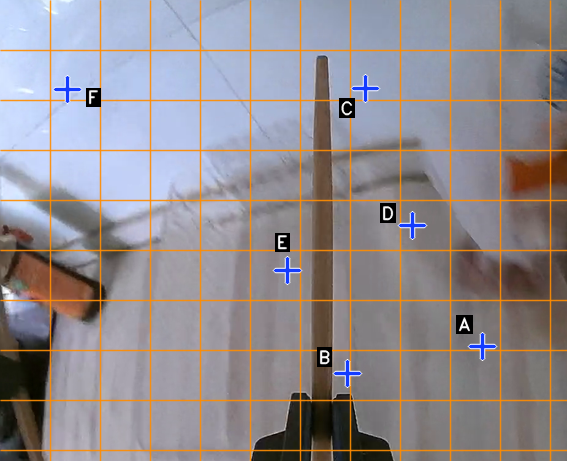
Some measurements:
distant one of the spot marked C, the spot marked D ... The spot marked D
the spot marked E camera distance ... 408 mm
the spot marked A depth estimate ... 288 mm
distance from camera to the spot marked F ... 314 mm
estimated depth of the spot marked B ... 328 mm
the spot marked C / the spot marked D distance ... 148 mm
